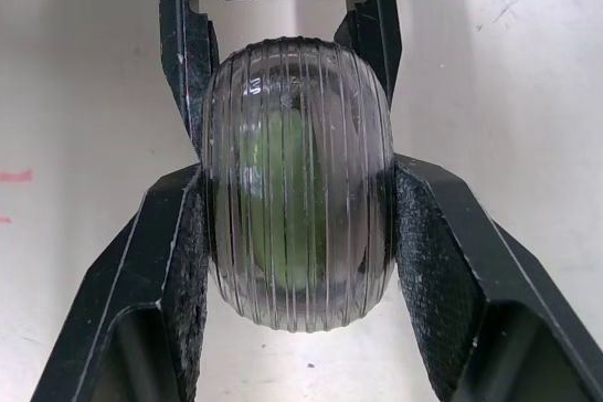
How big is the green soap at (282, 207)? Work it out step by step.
True size ~ 3.6 cm
Endpoints: (277, 110), (287, 289)
Size in pixels = sqrt((287 - 277)**2 + (289 - 110)**2) = 179 px
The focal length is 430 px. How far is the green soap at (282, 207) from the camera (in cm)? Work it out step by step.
Distance = focal length * true size / size in pixels = 430 * 3.6 / 179 = 8.6 cm
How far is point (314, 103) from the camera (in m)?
0.086
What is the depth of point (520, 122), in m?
0.185
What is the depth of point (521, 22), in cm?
18.9
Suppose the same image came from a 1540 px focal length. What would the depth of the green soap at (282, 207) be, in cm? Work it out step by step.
Distance = focal length * true size / size in pixels = 1540 * 3.6 / 179 = 31.0 cm
